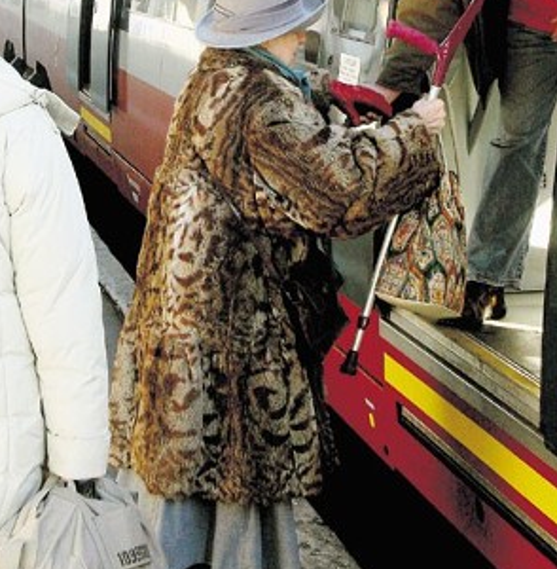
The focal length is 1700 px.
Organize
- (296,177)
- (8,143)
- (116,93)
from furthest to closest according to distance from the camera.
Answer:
1. (116,93)
2. (296,177)
3. (8,143)

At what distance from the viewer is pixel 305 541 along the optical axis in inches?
197

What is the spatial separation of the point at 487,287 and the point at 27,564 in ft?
7.56

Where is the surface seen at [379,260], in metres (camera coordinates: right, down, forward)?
(0.26, -0.06, 4.31)

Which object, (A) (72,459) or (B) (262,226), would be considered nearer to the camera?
(A) (72,459)

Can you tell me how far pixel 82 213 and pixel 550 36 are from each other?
2.22 metres

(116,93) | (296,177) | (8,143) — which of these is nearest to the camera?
(8,143)

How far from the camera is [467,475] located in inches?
164

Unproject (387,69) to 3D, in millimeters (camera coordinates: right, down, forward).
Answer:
(306, -604, 4749)

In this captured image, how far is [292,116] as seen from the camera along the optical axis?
3.82 m

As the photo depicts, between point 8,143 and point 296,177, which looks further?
point 296,177

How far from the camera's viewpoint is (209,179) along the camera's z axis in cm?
401

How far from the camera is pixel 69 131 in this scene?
11.7 feet

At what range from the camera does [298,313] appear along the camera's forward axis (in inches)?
163

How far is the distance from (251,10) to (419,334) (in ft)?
3.48

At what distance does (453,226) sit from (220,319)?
65 centimetres

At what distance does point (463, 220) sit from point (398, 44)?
71cm

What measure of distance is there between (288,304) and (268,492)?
0.46 metres

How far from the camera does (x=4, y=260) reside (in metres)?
3.02

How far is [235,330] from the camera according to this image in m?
4.06

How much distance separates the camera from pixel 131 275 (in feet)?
29.2

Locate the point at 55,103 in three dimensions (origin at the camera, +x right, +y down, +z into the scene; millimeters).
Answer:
(-427, -347, 3229)
